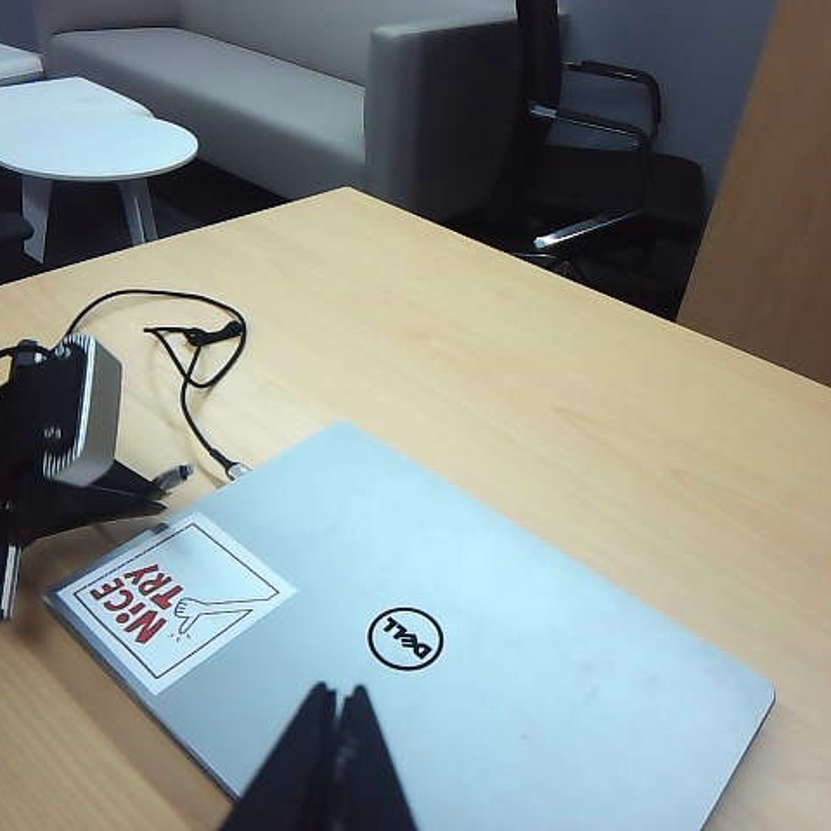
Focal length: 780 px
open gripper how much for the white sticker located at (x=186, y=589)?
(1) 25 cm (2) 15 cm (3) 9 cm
(3)
